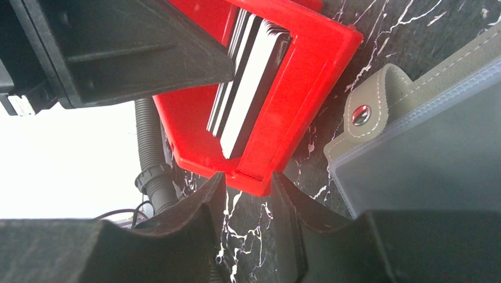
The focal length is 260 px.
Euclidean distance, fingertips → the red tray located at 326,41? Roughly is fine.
82 millimetres

